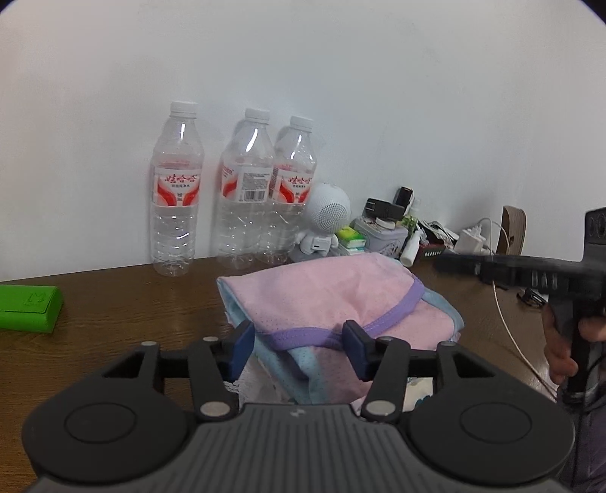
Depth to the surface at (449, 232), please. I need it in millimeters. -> 666 millimeters
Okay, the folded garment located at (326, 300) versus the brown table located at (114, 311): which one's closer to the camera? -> the folded garment
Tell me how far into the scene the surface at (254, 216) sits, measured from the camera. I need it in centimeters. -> 40 centimeters
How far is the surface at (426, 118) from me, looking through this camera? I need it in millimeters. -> 507 millimeters
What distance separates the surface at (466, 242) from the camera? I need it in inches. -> 24 inches
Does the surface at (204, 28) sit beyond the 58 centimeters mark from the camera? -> no
